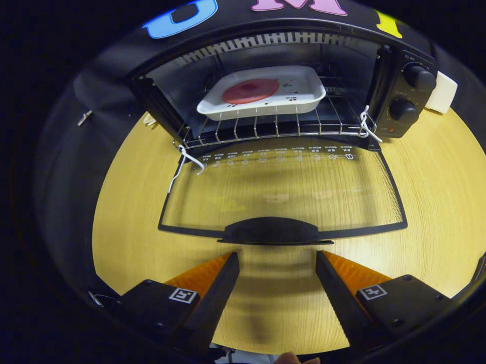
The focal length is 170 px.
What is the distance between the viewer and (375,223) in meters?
0.14

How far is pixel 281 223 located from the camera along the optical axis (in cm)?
18.4

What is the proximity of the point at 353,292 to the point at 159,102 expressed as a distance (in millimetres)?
287

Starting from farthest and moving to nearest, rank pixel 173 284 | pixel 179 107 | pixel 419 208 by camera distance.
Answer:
pixel 179 107, pixel 419 208, pixel 173 284

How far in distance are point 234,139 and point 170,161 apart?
0.17m

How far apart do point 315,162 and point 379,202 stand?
0.11 meters

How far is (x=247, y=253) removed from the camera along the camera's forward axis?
18.3 centimetres

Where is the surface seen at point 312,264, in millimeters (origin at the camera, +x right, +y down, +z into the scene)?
(73, 106, 151)

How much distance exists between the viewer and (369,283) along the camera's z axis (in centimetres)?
6.1

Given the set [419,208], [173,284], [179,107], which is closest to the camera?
[173,284]

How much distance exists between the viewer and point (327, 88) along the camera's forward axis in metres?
0.22

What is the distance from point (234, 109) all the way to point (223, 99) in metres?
0.04

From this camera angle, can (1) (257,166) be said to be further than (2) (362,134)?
Yes

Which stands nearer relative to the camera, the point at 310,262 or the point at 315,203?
the point at 310,262

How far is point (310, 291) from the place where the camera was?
0.445 ft

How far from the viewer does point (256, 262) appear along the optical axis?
17.4 centimetres

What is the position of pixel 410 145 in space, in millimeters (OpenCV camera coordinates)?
(273, -79, 164)

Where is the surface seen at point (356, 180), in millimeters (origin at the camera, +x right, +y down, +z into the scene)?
(144, -3, 177)

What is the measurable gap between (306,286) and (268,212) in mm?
114

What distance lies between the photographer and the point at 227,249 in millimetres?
193

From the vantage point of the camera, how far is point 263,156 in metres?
0.24

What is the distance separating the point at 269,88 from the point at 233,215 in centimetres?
19.8

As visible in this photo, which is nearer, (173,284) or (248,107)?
(173,284)
